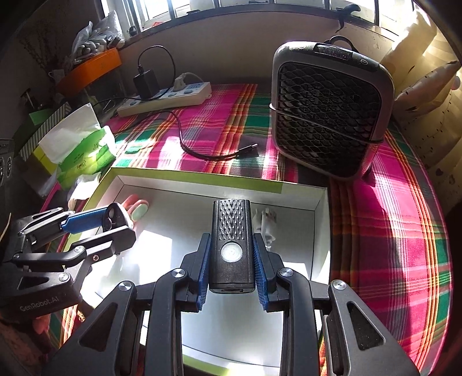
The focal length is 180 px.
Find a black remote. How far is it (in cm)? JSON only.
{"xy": [231, 273], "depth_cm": 9.7}
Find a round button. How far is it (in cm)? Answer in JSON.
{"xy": [231, 251], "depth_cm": 10.5}
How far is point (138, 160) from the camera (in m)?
0.242
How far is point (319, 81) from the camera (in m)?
0.108
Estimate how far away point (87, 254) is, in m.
0.084
